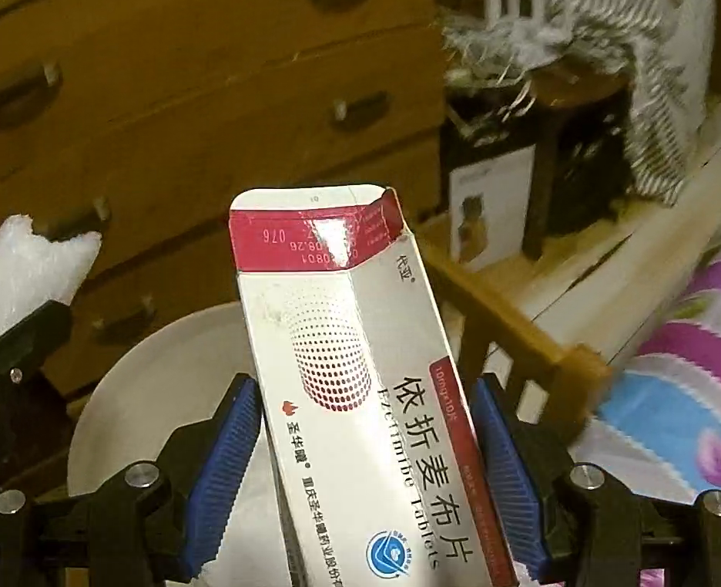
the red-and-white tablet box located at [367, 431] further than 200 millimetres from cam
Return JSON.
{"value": false}
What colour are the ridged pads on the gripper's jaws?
The ridged pads are blue.
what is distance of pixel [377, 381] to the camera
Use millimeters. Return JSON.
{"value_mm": 120}
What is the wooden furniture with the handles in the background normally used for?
Storing things in drawers
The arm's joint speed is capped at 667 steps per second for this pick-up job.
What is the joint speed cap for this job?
667 steps per second
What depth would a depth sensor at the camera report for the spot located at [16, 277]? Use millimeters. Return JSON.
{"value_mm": 159}
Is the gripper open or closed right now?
It is partly open, with its jaws on either side of a box.
